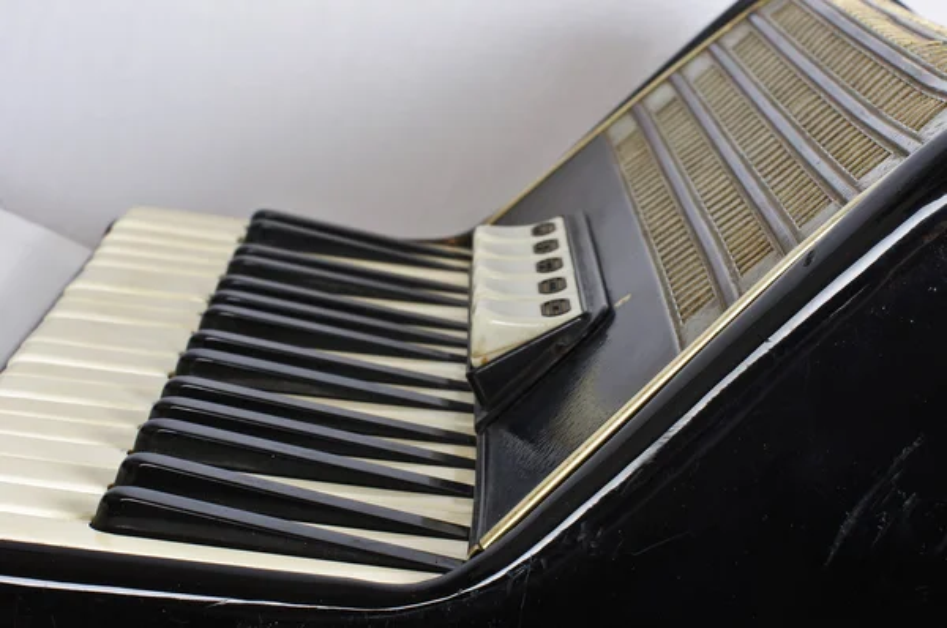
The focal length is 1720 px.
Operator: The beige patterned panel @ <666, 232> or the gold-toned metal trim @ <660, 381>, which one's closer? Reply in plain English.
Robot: Looks like the gold-toned metal trim.
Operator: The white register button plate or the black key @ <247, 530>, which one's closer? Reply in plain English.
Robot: Looks like the black key.
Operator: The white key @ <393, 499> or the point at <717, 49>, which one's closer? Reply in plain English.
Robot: Looks like the white key @ <393, 499>.
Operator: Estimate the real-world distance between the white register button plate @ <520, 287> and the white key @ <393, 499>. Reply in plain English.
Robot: Approximately 8.7 centimetres.
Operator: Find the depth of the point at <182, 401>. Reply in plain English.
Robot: About 47.6 centimetres.
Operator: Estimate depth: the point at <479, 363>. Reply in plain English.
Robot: 48.1 centimetres, roughly.
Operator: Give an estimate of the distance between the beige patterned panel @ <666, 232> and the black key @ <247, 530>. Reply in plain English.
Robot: 15.0 centimetres or so.
